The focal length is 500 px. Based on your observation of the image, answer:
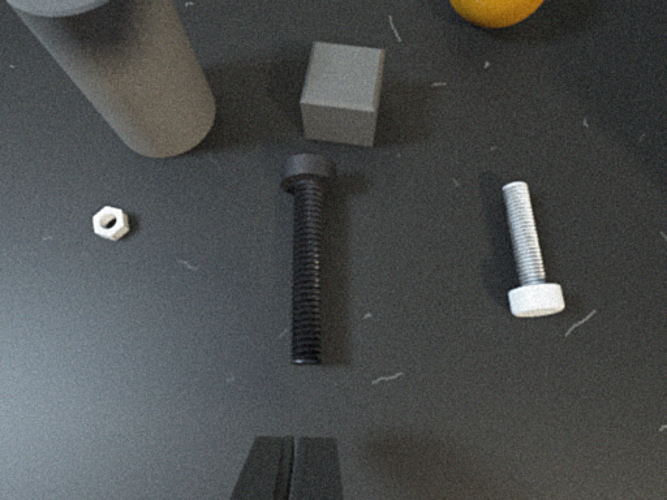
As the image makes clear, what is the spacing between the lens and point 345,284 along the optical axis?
6.58 inches

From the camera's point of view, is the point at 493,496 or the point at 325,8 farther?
the point at 325,8

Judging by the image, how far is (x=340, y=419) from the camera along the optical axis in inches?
6.05

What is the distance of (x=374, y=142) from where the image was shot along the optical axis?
0.184 metres

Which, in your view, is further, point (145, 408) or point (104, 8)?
point (145, 408)

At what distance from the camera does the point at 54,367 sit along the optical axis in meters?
0.161

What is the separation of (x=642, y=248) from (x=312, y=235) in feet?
0.366

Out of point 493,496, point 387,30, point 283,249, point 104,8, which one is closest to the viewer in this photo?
point 104,8

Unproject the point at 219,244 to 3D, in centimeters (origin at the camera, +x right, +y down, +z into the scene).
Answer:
(-4.0, -0.2, 17.3)

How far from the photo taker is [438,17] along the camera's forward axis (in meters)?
0.200

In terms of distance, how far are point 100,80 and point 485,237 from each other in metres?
0.129

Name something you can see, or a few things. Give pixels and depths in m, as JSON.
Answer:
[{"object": "cylinder", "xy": [129, 68], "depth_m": 0.139}, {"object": "bolt", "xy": [309, 190], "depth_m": 0.163}, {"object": "cube", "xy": [341, 93], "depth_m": 0.162}, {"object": "nut", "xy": [106, 218], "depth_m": 0.175}]

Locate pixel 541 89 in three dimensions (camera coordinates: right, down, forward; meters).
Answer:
(0.079, -0.061, 0.188)

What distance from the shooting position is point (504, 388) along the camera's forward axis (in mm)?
155

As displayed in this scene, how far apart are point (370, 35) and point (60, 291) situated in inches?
5.88

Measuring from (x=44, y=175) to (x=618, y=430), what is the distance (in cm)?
21.2

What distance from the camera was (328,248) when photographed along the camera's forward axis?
171 mm

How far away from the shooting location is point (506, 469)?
14.8cm
